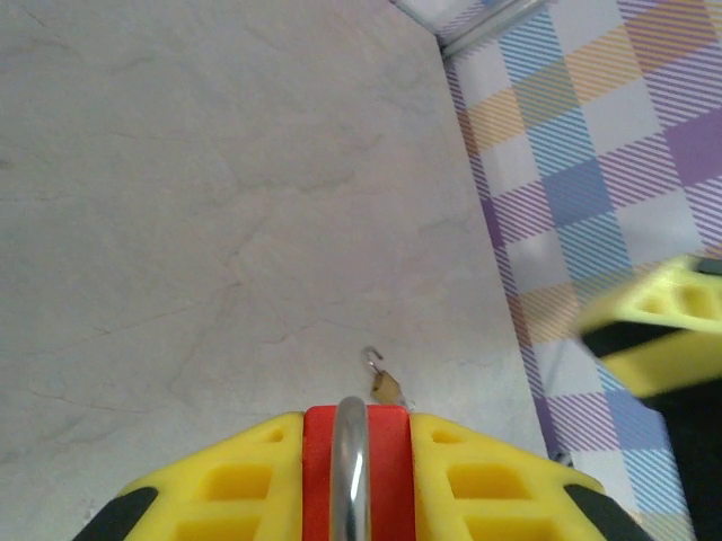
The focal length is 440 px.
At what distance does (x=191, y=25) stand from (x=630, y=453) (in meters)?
0.775

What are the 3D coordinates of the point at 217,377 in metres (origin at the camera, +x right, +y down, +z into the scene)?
(-0.090, 0.069, 0.290)

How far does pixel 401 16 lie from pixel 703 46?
16.44 inches

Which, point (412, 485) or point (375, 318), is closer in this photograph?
point (412, 485)

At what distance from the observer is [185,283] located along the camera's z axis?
0.954 feet

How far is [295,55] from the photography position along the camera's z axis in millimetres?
445

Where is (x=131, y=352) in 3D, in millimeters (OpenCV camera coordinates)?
(-129, 46, 254)

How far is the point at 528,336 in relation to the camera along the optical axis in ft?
2.445

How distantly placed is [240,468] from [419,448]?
0.030 meters

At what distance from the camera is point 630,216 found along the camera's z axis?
0.652m

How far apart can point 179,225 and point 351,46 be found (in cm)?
35.8

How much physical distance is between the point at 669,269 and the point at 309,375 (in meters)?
0.268

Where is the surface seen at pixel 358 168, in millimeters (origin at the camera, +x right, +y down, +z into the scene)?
(4, -111, 475)

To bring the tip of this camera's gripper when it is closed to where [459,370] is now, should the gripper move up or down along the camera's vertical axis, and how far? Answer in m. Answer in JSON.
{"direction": "down", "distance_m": 0.080}

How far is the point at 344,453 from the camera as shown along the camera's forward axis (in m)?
0.070

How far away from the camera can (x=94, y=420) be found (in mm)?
230

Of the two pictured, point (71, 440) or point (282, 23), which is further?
point (282, 23)

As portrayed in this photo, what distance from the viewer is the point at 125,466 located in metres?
0.236

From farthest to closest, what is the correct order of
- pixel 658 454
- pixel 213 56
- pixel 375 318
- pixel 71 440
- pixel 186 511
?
pixel 658 454, pixel 375 318, pixel 213 56, pixel 71 440, pixel 186 511

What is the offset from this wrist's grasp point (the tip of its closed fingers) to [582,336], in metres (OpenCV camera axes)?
(0.064, -0.017, 0.032)

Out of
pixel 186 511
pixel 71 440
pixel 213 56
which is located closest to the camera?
pixel 186 511

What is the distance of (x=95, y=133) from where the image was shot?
0.272 meters

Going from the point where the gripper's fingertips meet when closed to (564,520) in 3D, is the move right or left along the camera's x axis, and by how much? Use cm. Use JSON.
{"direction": "right", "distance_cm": 2.7}

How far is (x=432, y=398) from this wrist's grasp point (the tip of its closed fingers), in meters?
0.392

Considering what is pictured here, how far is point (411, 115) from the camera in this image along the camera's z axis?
605mm

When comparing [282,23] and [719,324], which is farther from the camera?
[282,23]

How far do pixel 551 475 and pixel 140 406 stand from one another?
0.242 metres
